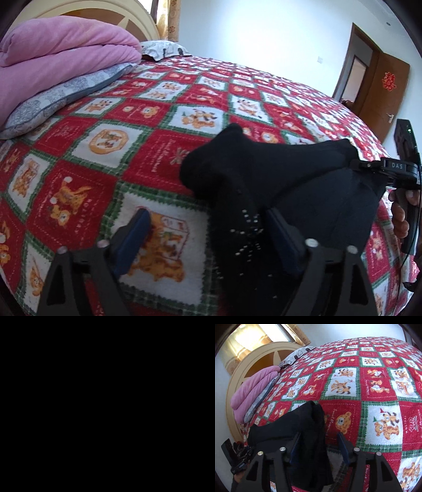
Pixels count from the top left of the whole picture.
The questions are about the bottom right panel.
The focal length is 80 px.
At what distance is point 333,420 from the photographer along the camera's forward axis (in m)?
0.140

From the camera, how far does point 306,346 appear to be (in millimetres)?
1150

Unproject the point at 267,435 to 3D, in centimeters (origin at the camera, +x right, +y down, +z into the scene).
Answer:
(-13.0, 5.7, 16.2)

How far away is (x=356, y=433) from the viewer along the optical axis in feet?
0.361

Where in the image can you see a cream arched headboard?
[253,357]

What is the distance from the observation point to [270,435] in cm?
15.8

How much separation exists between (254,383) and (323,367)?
1.726ft

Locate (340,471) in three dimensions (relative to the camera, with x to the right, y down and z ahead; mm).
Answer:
(30, 84, 86)

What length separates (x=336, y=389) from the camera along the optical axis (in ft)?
0.598

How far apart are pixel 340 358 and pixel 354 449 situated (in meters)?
0.349

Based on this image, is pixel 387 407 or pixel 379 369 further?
pixel 379 369

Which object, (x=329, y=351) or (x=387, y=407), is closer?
(x=387, y=407)

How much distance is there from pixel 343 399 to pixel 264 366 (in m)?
1.107

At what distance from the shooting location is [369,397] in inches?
5.24

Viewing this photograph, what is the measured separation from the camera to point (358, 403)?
0.137 meters

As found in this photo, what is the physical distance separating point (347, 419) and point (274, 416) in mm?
229

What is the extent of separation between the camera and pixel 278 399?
1.000ft
